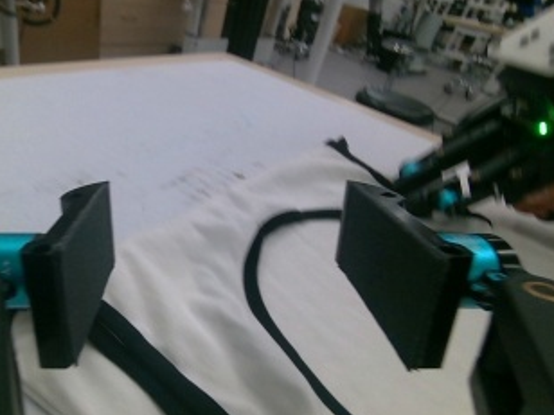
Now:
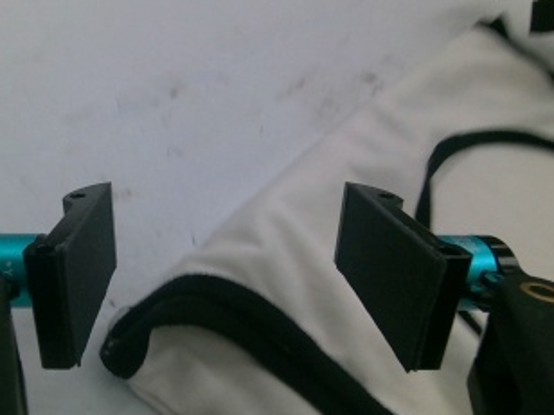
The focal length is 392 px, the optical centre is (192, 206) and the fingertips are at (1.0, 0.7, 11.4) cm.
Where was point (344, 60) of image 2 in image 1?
[220, 163]
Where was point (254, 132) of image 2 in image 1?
[137, 207]
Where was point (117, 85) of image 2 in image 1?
[36, 176]
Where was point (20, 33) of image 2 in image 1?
out of view
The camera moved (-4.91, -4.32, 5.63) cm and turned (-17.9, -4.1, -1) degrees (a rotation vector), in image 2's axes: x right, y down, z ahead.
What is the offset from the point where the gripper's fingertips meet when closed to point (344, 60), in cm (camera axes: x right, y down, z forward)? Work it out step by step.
In image 1: (220, 163)
Lens distortion: small
Without the rotation = (220, 163) rotated by (17.9, 4.1, 1) degrees = (254, 30)
Shift in x = 254 - 344 = -90 px
Pixels from centre = 254 - 192 = 62 px
Depth = (focal length * move right - pixels from centre * move ahead) / shift = (392 * (-4.91) - 62 * 5.63) / (-90) = (-1924.72 - 349.06) / (-90) = -2273.78 / (-90) = 25.3 cm
Right of the camera = (x - centre x) * depth / focal length = (344 - 192) * 25.3 / 392 = 9.8 cm
Down from the camera = (y - centre y) * depth / focal length = (60 - 206) * 25.3 / 392 = -9.4 cm
Offset = (right, down, depth) - fingertips = (9.8, -9.4, 25.3) - (1.0, 0.7, 11.4) = (8.8, -10.1, 13.9) cm
Between the fingers? no
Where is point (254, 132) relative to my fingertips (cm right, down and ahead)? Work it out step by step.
In image 1: (137, 207)
Lens distortion: small
Without the rotation = (137, 207) rotated by (17.9, 4.1, 1) degrees = (165, 80)
Shift in x = 165 - 254 = -89 px
Pixels from centre = 165 - 192 = -27 px
Depth = (focal length * move right - pixels from centre * move ahead) / shift = (392 * (-4.91) - (-27) * 5.63) / (-89) = (-1924.72 - (-152.01)) / (-89) = -1772.71 / (-89) = 19.9 cm
Right of the camera = (x - centre x) * depth / focal length = (254 - 192) * 19.9 / 392 = 3.1 cm
Down from the camera = (y - centre y) * depth / focal length = (132 - 206) * 19.9 / 392 = -3.8 cm
Offset = (right, down, depth) - fingertips = (3.1, -3.8, 19.9) - (1.0, 0.7, 11.4) = (2.1, -4.5, 8.5) cm
Between the fingers? no
